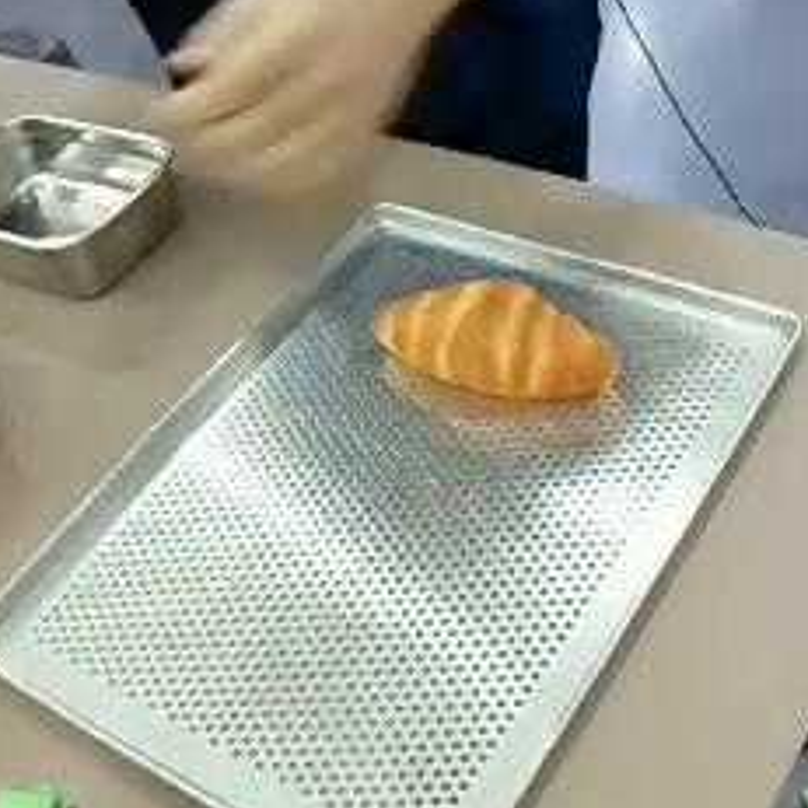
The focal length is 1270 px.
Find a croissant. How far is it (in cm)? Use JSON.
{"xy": [480, 337], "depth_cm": 69.5}
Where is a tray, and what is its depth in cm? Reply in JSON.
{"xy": [341, 599], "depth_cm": 64.1}
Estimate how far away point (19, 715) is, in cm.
62.2
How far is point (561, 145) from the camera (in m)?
1.074
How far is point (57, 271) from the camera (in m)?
0.828
